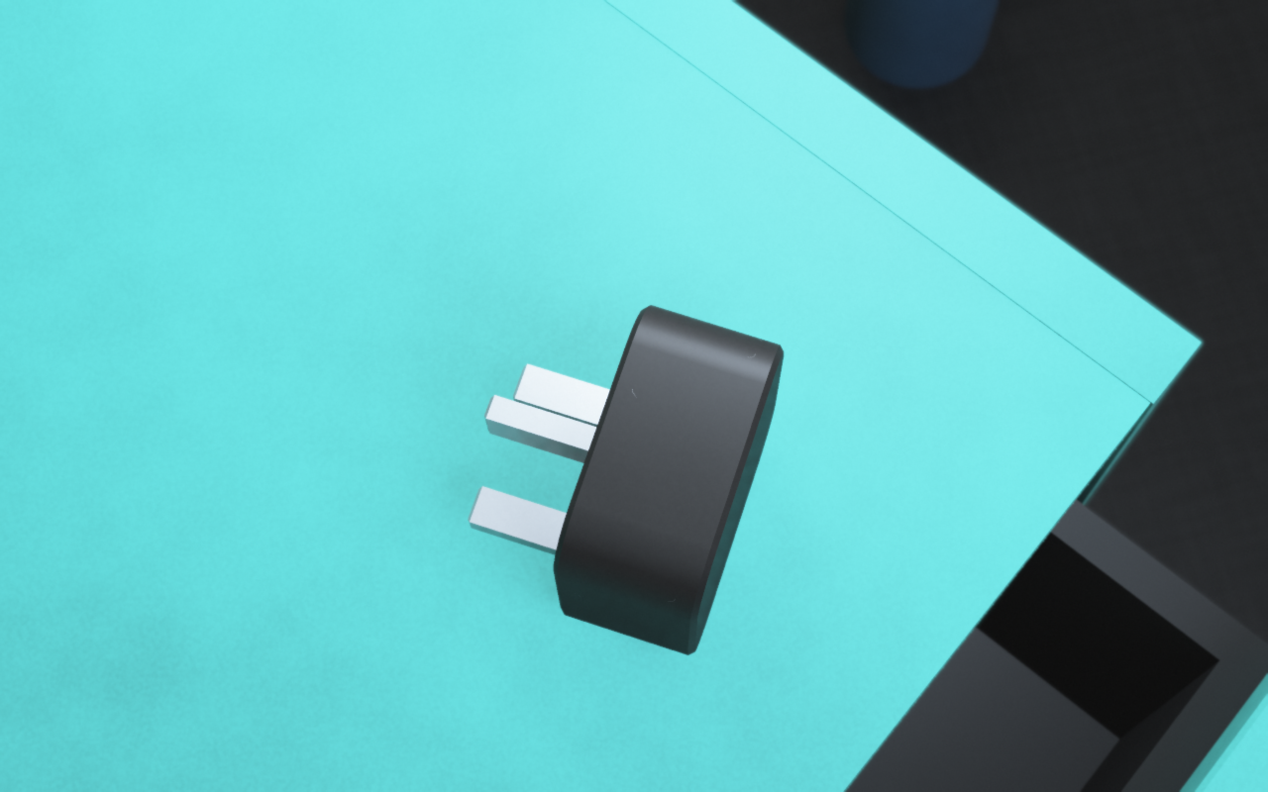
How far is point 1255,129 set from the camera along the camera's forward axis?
43.98 inches

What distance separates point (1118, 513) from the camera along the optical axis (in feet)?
3.463

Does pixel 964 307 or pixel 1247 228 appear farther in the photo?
pixel 1247 228

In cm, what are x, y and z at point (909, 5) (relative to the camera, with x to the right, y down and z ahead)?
(13.2, -18.7, 104.7)

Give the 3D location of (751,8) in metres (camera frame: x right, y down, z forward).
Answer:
(0.061, -0.202, 1.141)

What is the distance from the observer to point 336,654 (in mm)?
361

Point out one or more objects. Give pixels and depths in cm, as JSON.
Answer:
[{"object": "charger", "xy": [643, 473], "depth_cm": 32.3}]

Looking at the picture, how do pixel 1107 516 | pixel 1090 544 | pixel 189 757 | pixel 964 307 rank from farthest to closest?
pixel 1107 516, pixel 1090 544, pixel 964 307, pixel 189 757

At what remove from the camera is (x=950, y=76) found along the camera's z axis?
3.678 feet

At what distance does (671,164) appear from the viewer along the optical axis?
1.270ft

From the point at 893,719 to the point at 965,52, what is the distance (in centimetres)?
78.8

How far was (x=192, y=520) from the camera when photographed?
1.207 feet

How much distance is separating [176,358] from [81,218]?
3.2cm

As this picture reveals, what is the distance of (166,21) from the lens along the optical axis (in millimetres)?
397

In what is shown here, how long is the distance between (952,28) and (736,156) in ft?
2.313

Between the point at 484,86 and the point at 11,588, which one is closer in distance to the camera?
the point at 11,588

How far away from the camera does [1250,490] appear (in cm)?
105.8

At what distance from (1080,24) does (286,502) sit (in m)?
0.847
